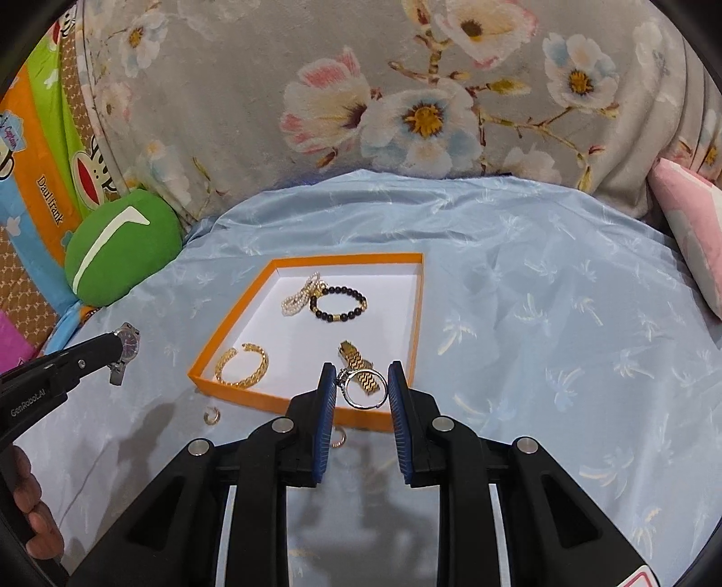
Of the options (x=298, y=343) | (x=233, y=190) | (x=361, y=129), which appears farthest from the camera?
(x=233, y=190)

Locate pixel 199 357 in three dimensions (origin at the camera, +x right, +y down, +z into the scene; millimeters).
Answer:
(-165, 54, 243)

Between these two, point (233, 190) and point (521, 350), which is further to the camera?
point (233, 190)

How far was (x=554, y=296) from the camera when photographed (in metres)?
0.27

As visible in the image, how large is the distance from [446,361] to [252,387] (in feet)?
0.60

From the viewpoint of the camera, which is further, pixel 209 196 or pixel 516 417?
pixel 209 196

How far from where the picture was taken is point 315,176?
0.52 m

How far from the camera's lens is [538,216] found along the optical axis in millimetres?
353

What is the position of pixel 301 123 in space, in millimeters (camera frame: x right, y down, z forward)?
(-112, -327, 423)

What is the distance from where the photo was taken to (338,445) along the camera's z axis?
19.1 centimetres

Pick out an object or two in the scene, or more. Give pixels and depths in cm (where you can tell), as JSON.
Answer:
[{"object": "silver bangle", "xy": [363, 389]}, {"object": "gold watch", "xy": [357, 357], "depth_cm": 24.3}, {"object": "silver watch", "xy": [124, 350], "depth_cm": 14.7}, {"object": "gold open bangle", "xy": [242, 365]}, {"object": "black bead bracelet", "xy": [339, 304]}, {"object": "orange-rimmed white tray", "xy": [226, 391], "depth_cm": 22.0}]

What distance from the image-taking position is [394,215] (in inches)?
16.45

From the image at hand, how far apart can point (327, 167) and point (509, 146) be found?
0.35 meters

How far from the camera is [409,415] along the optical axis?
8.2cm

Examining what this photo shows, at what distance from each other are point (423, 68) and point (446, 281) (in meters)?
0.35

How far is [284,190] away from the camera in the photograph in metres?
0.51

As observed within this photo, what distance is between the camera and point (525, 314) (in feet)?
0.81

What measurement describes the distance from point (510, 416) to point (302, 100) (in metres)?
0.53
